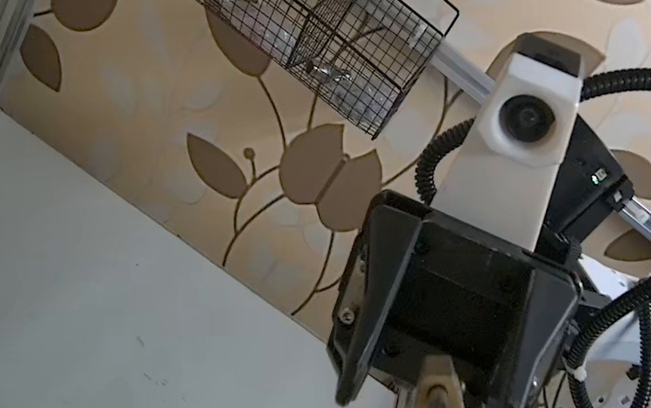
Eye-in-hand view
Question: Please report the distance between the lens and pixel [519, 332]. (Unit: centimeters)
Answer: Approximately 19.7 cm.

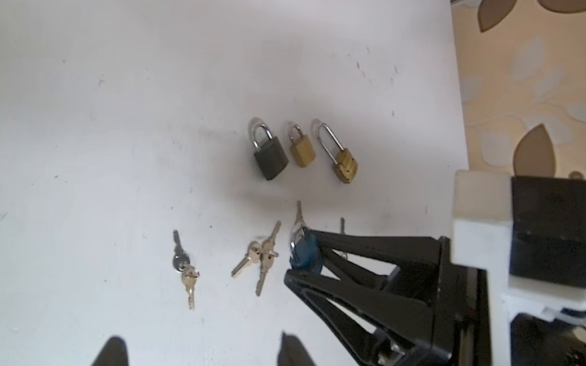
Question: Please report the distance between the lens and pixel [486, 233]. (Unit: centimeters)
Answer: Approximately 17.2 cm.

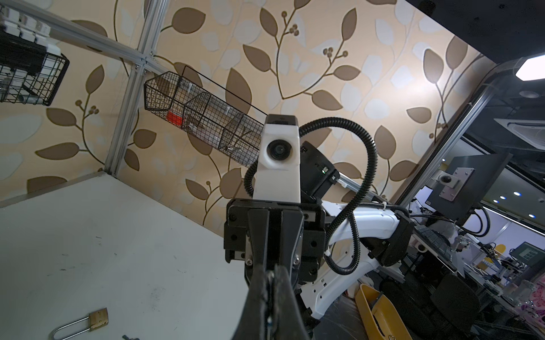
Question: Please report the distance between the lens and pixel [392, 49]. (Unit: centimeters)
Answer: Approximately 60.1 cm.

